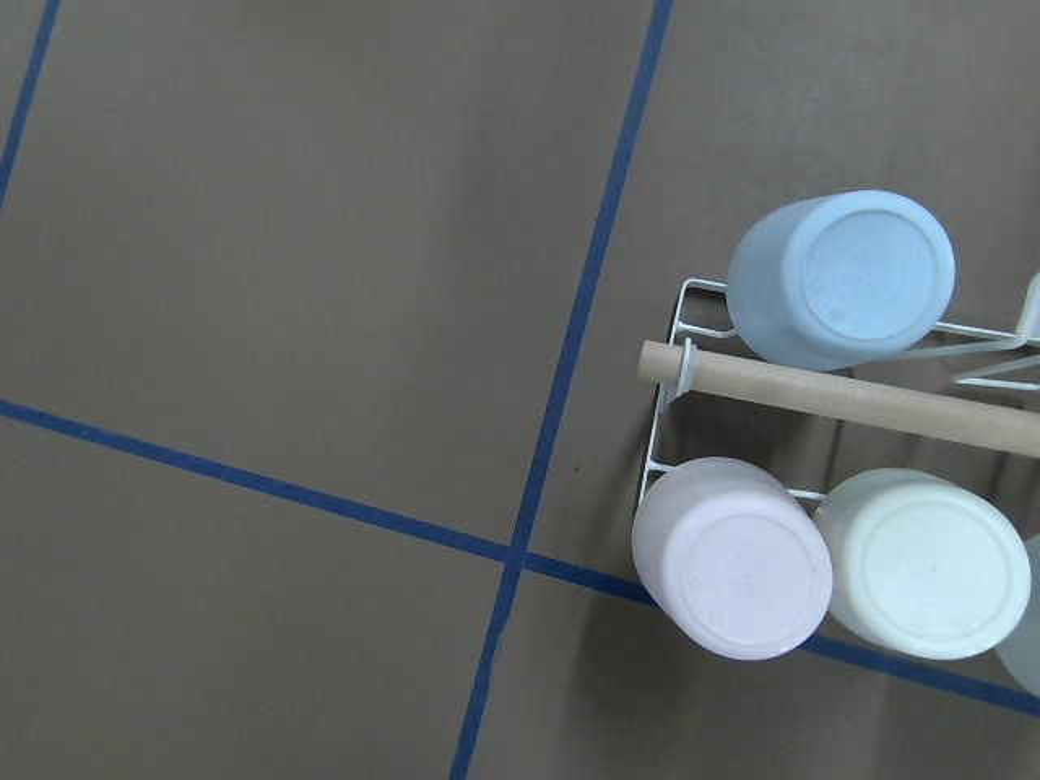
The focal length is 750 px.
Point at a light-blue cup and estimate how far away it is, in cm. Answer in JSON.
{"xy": [839, 280], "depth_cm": 25.5}
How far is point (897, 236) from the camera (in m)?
0.252
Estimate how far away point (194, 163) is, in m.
0.476
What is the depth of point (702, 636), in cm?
25.6
